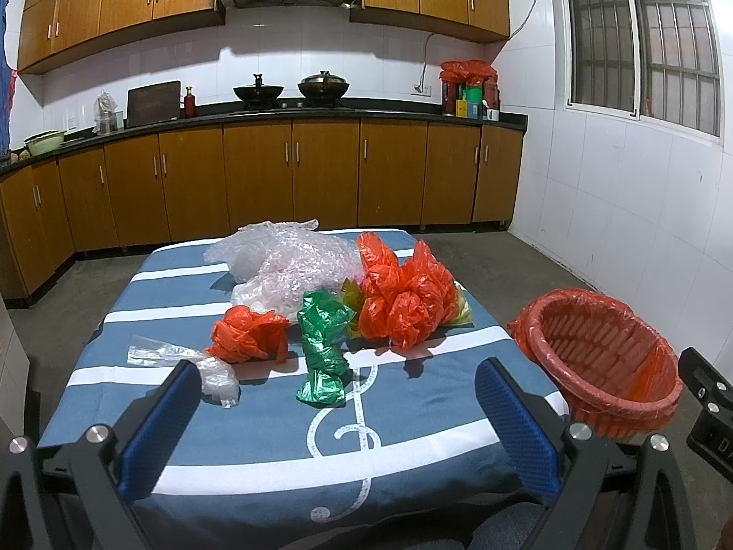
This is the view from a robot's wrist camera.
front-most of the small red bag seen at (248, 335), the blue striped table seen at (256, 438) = blue striped table
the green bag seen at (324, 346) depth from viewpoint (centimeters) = 33.2
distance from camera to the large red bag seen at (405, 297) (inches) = 14.9
